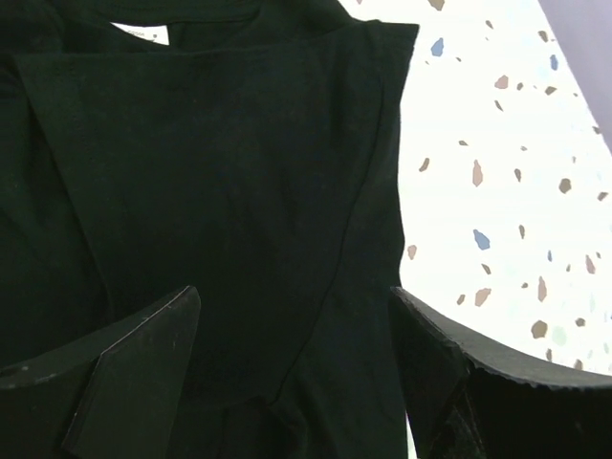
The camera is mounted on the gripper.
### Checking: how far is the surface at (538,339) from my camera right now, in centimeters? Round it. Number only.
31

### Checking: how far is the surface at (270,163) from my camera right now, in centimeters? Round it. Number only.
22

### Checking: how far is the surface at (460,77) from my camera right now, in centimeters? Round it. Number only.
30

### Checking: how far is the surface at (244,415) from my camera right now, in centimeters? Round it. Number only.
20

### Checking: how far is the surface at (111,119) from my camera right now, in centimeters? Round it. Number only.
18

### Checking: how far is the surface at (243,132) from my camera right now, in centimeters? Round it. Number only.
21

